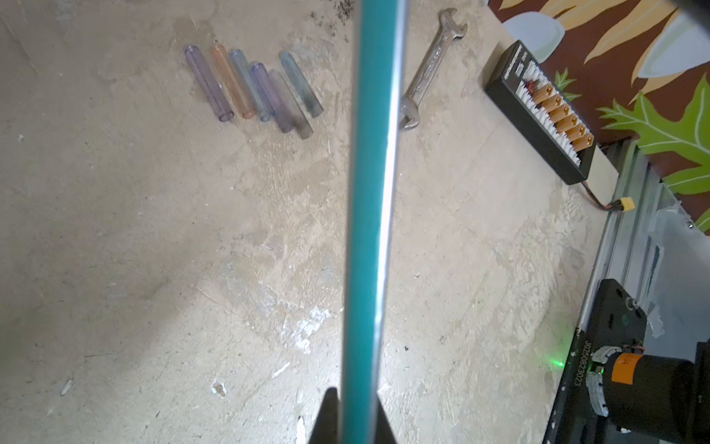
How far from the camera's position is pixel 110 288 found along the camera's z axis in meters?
0.16

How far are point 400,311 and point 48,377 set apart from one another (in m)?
0.20

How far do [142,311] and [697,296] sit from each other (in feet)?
2.04

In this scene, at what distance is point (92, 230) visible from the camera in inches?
6.55

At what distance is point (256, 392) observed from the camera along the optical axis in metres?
0.18

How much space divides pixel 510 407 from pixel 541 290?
4.19 inches

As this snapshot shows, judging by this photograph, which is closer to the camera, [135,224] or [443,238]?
[135,224]

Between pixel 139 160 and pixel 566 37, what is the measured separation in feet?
1.57

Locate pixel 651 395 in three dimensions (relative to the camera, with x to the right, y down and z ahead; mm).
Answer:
(240, 132, 253)

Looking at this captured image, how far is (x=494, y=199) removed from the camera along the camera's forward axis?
0.30 meters

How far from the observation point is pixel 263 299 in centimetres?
19.6

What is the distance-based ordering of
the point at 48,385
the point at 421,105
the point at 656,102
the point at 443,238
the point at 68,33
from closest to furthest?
the point at 48,385 < the point at 68,33 < the point at 443,238 < the point at 421,105 < the point at 656,102

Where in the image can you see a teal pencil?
(371, 174)

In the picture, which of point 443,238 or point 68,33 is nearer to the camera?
point 68,33

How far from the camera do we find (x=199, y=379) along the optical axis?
17.2 cm

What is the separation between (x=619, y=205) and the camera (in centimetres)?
37.8

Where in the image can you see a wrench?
(431, 66)

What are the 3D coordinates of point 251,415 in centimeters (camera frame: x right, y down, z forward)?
(-6.1, 10.7, 18.0)

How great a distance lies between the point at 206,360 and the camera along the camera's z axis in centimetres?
17.6
